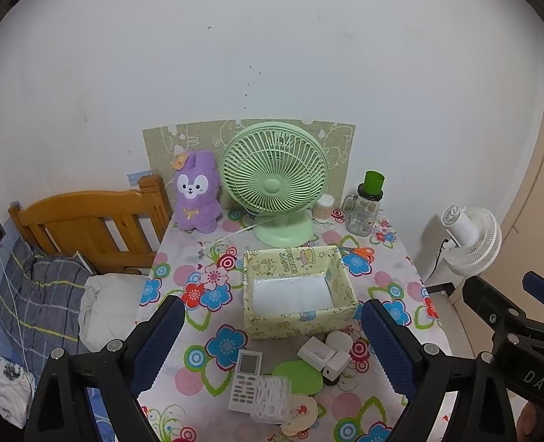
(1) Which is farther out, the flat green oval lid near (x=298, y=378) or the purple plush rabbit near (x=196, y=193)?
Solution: the purple plush rabbit
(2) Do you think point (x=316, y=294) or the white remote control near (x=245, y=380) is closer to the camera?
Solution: the white remote control near (x=245, y=380)
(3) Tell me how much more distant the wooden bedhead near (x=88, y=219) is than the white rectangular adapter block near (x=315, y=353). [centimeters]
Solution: 31 centimetres
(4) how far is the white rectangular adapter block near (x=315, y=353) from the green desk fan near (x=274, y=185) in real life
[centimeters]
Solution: 32 centimetres
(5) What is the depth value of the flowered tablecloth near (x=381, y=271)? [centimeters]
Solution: 54 centimetres
